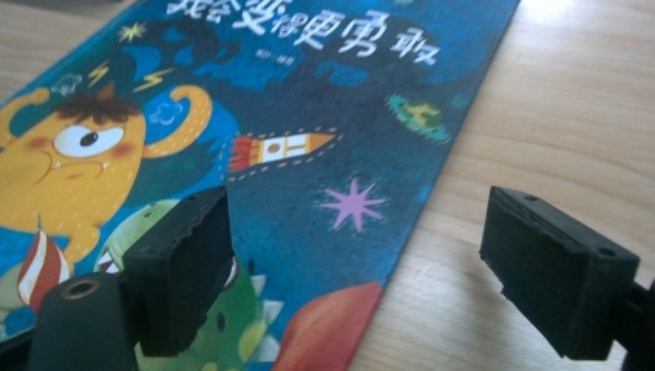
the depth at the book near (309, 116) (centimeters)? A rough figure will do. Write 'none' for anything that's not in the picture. 14 centimeters
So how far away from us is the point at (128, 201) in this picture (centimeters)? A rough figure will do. 13 centimeters
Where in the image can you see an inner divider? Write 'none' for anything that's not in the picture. none
